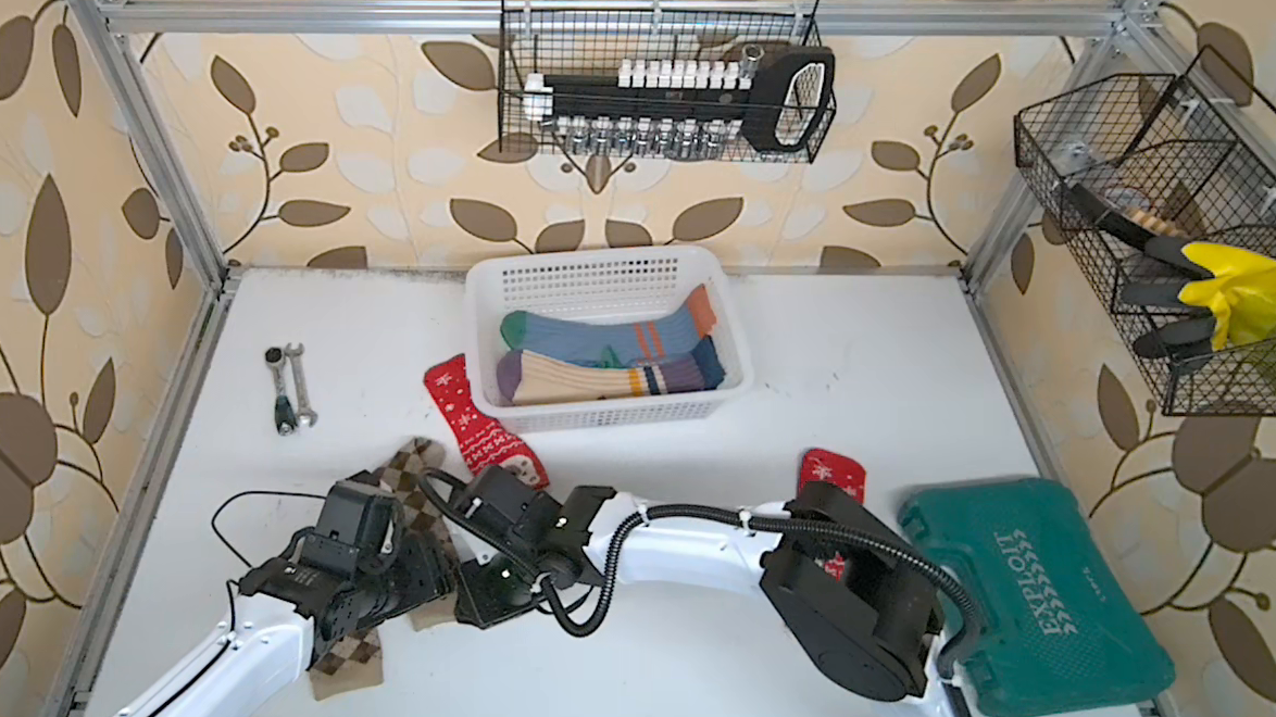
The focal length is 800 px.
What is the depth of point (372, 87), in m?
1.021
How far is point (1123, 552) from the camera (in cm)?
96.2
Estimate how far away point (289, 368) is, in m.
1.113
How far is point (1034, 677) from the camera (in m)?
0.810
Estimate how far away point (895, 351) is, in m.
1.142
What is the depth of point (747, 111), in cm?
85.8
